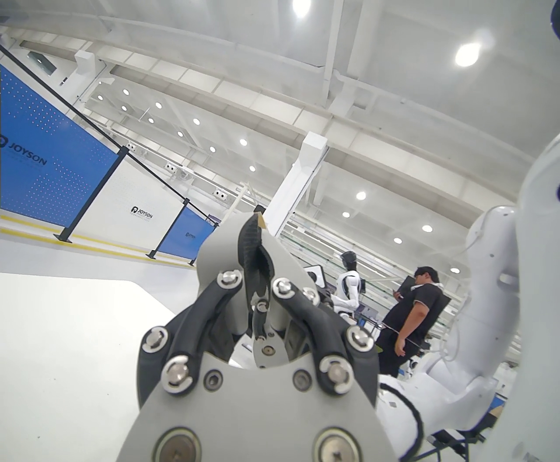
* **distant one of point (477, 277), point (144, 313):** Point (144, 313).
* **distant one of point (73, 148), point (155, 320):** Point (73, 148).
* **distant one of point (75, 403), point (333, 243):** Point (333, 243).
* **Euclidean distance point (89, 260) to point (75, 403):** 89.4 inches.
* **estimated depth of point (89, 260):** 77.1 inches.
